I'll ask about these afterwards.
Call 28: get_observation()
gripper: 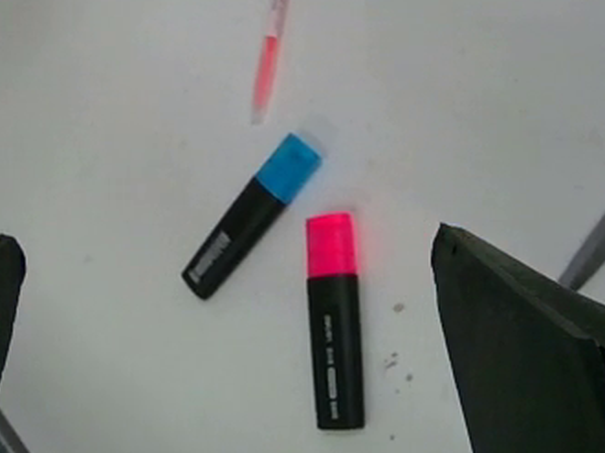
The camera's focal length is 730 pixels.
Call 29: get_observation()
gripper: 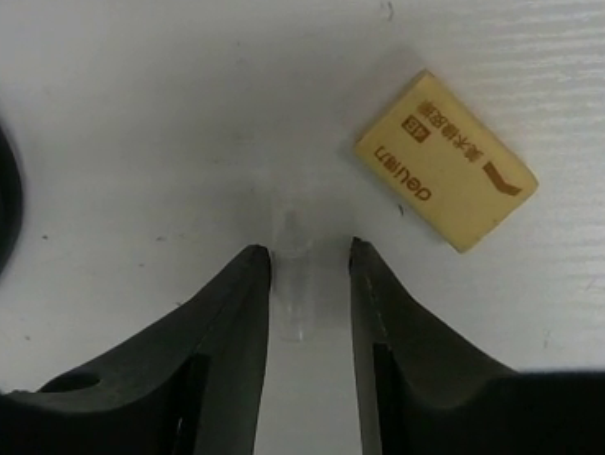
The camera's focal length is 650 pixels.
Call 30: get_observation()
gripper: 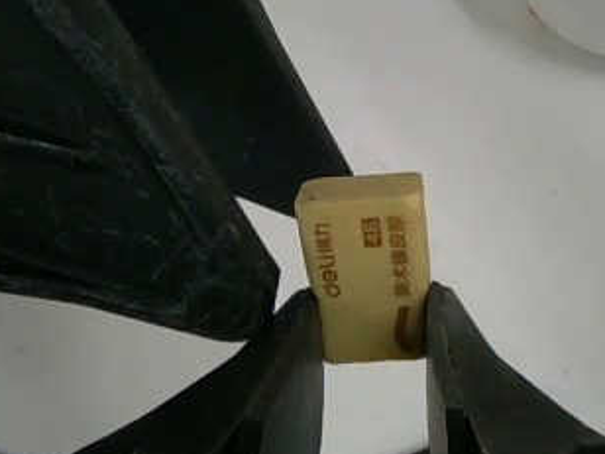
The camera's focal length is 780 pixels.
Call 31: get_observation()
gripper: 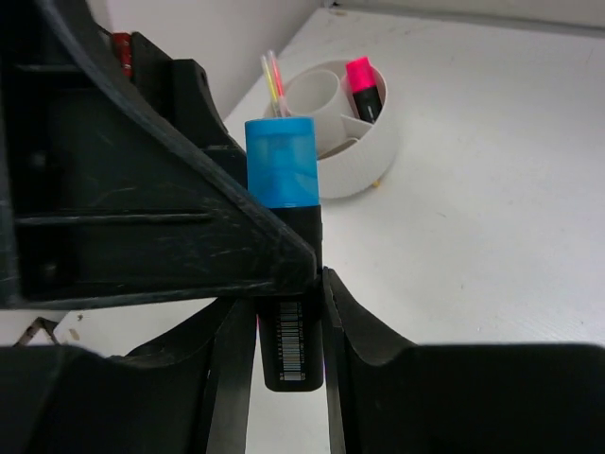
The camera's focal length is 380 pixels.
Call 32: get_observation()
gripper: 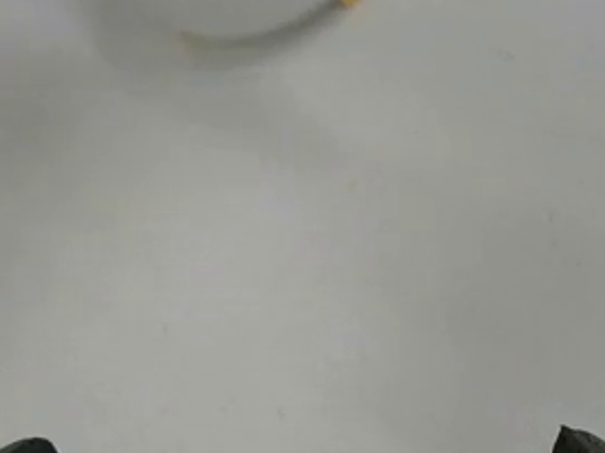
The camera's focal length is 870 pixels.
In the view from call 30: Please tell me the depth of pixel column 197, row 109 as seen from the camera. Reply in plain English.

Estimated at 184 millimetres.

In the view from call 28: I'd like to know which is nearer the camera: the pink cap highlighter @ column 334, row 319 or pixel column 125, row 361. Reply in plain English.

The pink cap highlighter @ column 334, row 319 is closer to the camera.

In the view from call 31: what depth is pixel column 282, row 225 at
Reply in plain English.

Close to 111 millimetres.

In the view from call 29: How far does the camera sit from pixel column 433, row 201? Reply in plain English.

Depth: 131 millimetres.

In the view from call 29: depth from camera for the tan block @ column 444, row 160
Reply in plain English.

127 millimetres, roughly.

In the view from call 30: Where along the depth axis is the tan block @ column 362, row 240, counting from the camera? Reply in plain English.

It's 134 millimetres away.

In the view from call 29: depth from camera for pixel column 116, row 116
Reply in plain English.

Close to 148 millimetres.

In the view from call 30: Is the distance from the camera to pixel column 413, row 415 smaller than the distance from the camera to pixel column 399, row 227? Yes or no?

No

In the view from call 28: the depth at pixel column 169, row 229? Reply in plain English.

445 millimetres from the camera.

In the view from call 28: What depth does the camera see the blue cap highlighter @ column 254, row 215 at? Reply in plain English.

399 millimetres.

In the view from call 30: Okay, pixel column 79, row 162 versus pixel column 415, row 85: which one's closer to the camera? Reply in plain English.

Pixel column 79, row 162.

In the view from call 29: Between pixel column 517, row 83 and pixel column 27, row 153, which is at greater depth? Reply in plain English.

My answer is pixel column 27, row 153.

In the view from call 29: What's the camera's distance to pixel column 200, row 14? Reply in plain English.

About 136 millimetres.

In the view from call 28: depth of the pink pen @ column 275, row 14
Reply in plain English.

That's 444 millimetres.

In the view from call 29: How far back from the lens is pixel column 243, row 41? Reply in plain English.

137 millimetres.

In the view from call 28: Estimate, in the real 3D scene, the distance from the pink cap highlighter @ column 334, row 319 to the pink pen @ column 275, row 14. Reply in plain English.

I'd say 200 millimetres.

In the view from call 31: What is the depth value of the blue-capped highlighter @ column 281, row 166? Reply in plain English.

I'd say 132 millimetres.

